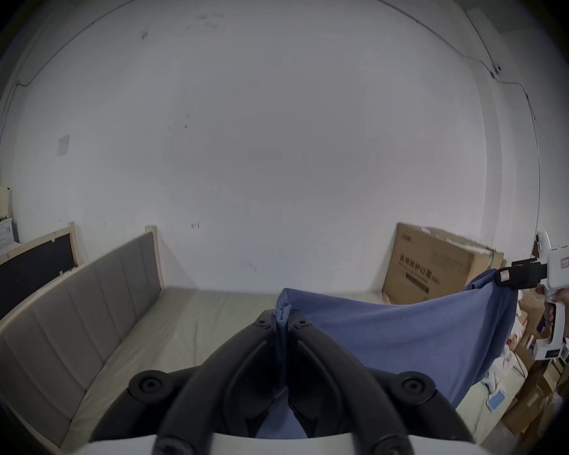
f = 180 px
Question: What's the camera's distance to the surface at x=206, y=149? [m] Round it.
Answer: 0.87 m

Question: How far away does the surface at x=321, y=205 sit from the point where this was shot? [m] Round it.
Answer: 1.01 m

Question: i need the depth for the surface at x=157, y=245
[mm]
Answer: 930 mm

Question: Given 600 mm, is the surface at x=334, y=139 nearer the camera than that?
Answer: no

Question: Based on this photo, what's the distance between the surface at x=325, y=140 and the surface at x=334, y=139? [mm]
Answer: 51 mm

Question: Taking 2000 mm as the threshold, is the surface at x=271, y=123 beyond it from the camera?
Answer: no

